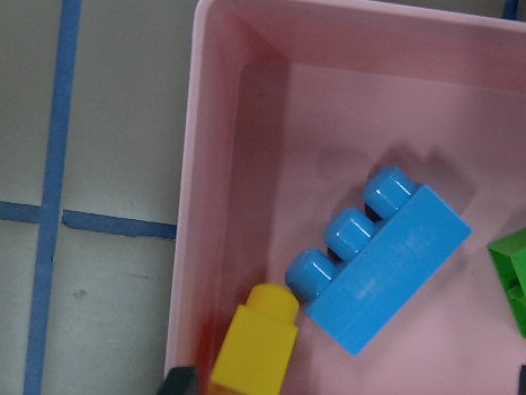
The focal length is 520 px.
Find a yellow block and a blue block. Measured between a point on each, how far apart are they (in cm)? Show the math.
Yellow block: at (252, 361), depth ≈ 26.4 cm
Blue block: at (390, 254), depth ≈ 28.0 cm
Difference across the image ≈ 8.9 cm
Depth difference = 28.0 - 26.4 = 1.6 cm
Distance = √(difference across the image² + depth difference²) = √(8.9² + 1.6²) = 9.0 cm
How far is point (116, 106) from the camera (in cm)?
29.6
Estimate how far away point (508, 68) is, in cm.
26.3
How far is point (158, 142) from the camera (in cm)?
29.9
